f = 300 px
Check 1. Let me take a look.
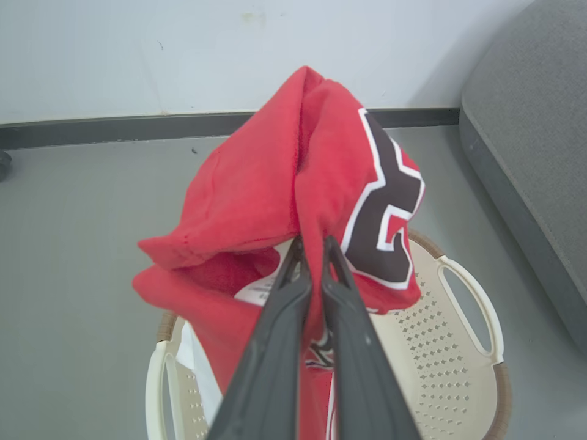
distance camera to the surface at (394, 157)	111 mm
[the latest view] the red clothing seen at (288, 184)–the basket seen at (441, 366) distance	346 mm
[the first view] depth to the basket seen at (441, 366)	332 mm
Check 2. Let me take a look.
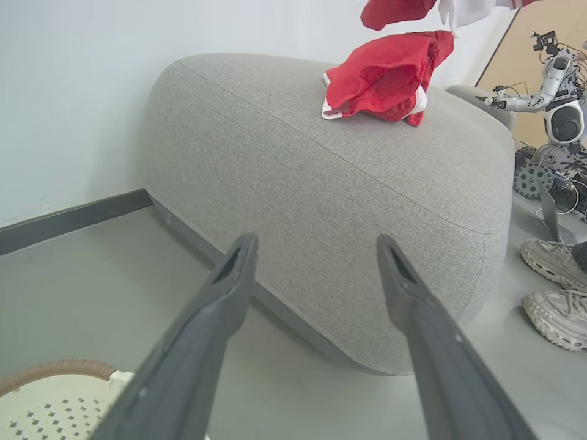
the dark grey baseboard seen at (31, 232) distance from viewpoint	485 mm
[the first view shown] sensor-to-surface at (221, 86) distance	488 mm
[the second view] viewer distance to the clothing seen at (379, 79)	355 mm
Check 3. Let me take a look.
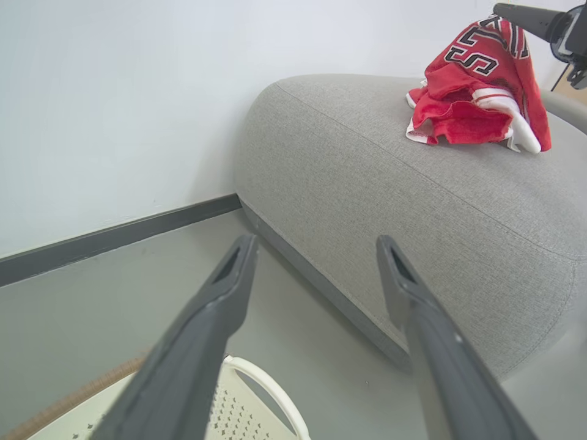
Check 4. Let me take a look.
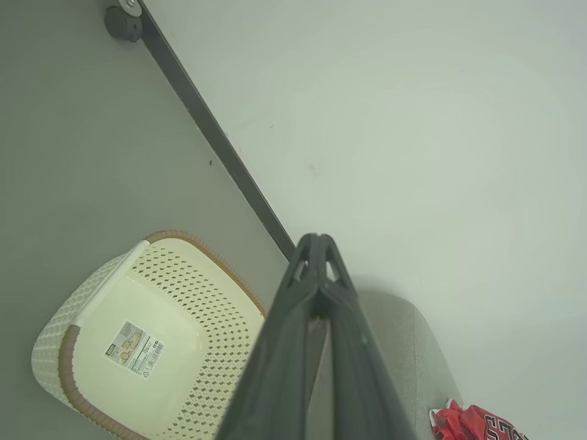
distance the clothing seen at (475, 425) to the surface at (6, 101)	941 mm
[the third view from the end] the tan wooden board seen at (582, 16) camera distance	1785 mm
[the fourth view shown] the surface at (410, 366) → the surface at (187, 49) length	805 mm
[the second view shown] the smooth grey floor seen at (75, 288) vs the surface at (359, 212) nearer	the surface at (359, 212)
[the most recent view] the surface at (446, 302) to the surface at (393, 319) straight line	198 mm
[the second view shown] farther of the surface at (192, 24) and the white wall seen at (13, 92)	the surface at (192, 24)
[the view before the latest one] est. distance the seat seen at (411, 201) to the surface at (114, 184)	457 mm
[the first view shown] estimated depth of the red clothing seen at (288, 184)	104 mm
